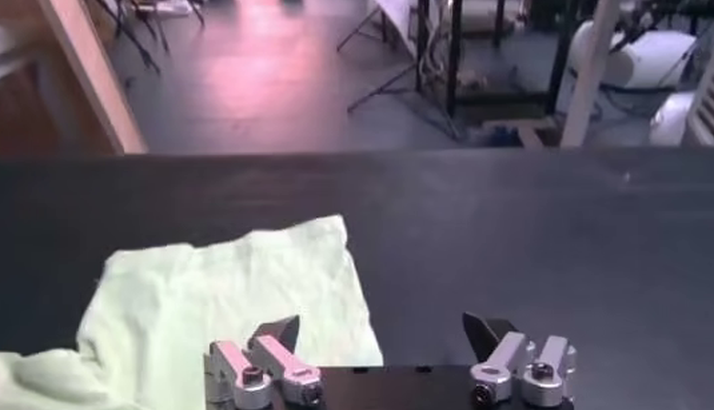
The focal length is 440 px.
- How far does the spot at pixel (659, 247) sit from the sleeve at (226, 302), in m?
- Roughly 0.286 m.
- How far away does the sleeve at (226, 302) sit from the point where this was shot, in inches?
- Roughly 10.7 in.
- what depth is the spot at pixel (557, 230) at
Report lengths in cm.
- Roughly 30.8 cm.
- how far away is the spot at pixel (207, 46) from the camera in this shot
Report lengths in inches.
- Roughly 136.2 in.
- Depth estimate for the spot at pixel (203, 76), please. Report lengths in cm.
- Roughly 296.0 cm.
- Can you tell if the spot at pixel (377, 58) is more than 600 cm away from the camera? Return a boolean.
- False
